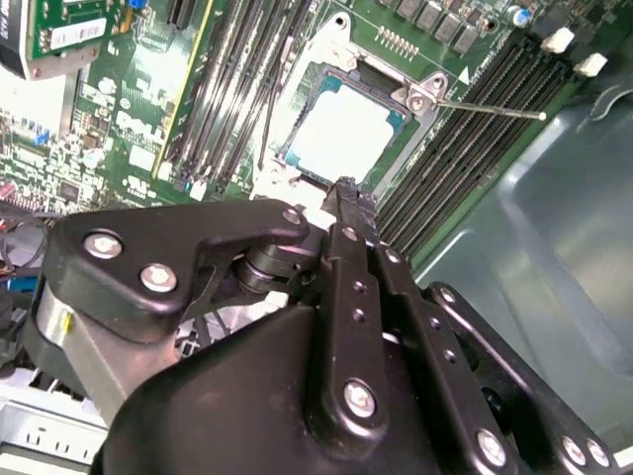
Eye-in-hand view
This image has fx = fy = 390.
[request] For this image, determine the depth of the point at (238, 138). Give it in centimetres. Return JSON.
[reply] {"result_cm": 21.4}
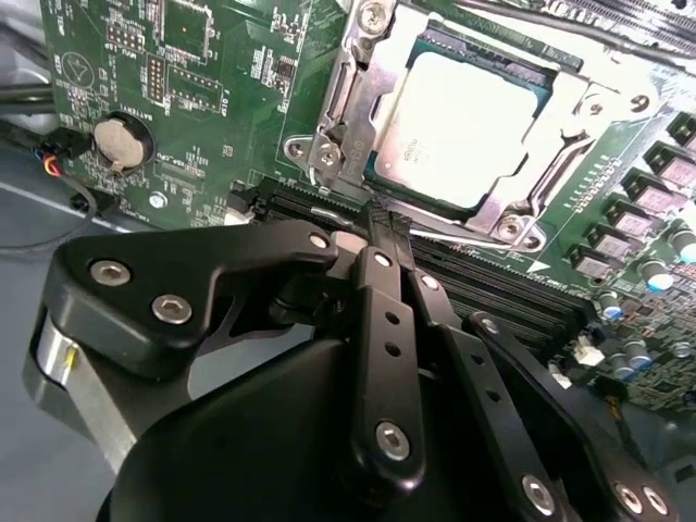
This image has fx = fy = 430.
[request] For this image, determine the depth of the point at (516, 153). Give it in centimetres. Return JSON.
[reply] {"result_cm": 13.6}
